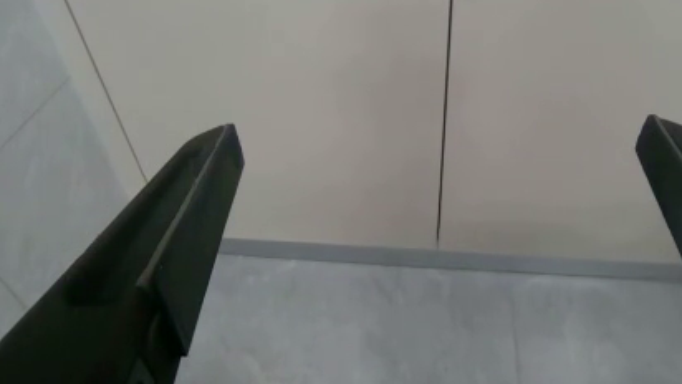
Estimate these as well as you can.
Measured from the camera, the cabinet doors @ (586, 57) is 507 mm away.
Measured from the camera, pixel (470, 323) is 781 mm away.
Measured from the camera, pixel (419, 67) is 549 mm away.
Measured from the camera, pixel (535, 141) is 592 mm away.
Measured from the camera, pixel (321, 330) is 802 mm away.
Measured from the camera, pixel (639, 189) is 617 mm away.
